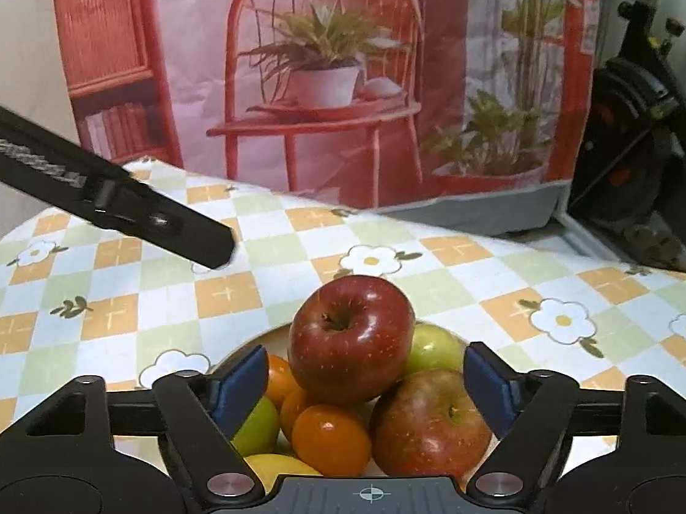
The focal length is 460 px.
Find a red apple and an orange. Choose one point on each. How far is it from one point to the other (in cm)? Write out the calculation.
Red apple: pixel (351, 334), depth ≈ 20.6 cm
Orange: pixel (331, 438), depth ≈ 19.8 cm
Gap across the image ≈ 5.0 cm
Depth gap = 20.6 − 19.8 = 0.8 cm
Distance = √(gap across the image² + depth gap²) = √(5.0² + 0.8²) = 5.1 cm
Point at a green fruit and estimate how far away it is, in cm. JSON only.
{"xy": [256, 436], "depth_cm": 22.1}
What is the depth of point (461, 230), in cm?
120.4
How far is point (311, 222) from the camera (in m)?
0.489
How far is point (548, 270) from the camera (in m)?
0.404
